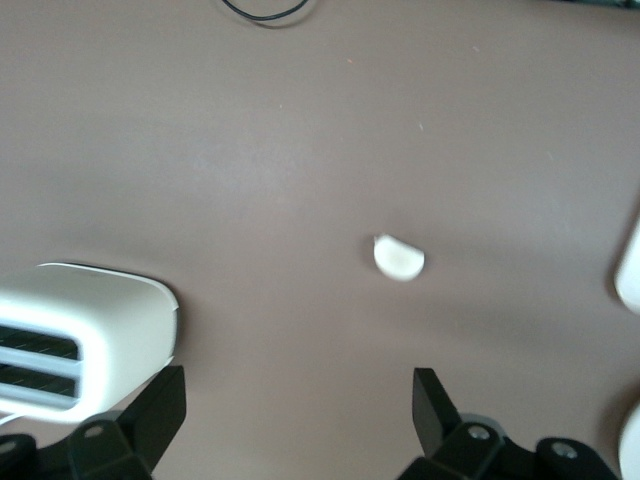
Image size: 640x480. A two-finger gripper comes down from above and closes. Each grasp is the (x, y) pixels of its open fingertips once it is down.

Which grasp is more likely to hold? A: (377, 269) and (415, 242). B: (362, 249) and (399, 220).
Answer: A

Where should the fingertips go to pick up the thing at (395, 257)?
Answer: [[385, 278], [406, 237]]

